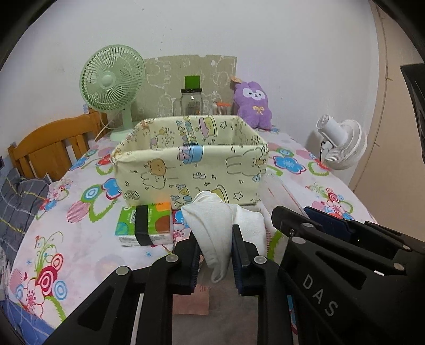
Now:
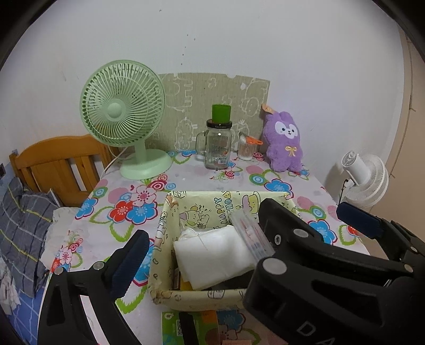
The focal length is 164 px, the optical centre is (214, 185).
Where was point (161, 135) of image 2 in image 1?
[145, 110]
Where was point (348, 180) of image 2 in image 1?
[325, 142]
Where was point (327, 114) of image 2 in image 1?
[297, 83]
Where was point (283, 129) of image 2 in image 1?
[250, 93]
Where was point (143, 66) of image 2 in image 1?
[129, 48]
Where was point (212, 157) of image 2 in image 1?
hidden
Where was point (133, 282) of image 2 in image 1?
[106, 196]
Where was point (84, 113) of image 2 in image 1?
[82, 87]
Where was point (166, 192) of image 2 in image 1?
hidden
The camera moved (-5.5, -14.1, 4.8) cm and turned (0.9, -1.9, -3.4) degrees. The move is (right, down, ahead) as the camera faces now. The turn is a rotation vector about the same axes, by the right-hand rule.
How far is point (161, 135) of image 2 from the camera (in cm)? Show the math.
In image 1: (145, 110)
Lens distortion: too large to triangulate
Depth: about 55.2 cm
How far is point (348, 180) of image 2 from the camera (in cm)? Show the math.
In image 1: (325, 142)
Lens distortion: too large to triangulate
Depth: about 56.9 cm
